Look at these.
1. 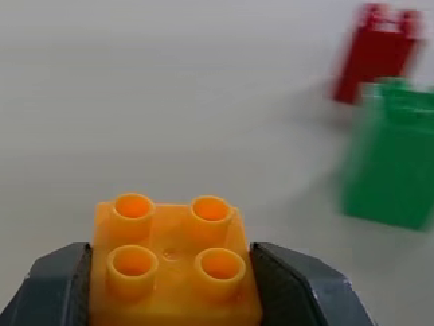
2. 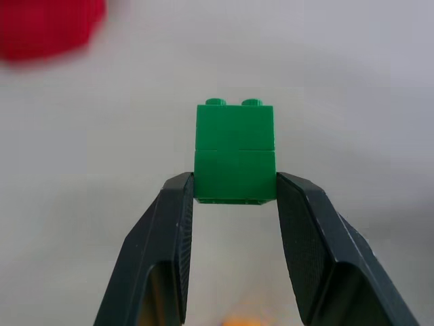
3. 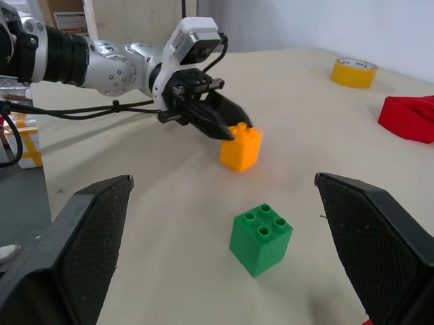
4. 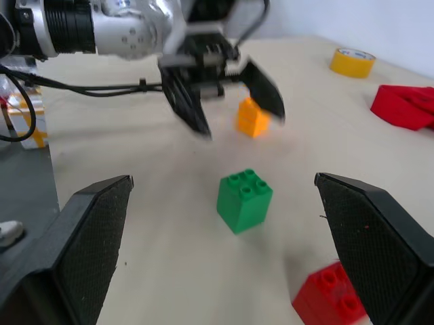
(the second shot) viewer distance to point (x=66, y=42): 20.3 centimetres
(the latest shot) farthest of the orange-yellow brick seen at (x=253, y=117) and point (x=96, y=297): the orange-yellow brick seen at (x=253, y=117)
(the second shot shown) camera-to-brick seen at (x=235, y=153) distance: 9.9 centimetres
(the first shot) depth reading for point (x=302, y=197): 19.5 centimetres
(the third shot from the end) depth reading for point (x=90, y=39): 22.7 centimetres
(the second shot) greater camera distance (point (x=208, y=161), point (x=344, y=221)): point (x=208, y=161)
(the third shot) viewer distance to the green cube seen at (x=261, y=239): 18.5 centimetres
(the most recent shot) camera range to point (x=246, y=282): 18.6 centimetres
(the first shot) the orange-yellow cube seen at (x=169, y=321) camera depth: 9.0 centimetres
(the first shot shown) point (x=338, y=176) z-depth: 20.9 centimetres
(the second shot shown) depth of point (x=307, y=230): 6.8 centimetres
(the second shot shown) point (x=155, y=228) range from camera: 6.6 centimetres
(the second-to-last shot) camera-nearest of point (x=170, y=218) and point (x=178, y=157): point (x=170, y=218)
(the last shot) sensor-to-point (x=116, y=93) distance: 38.6 centimetres
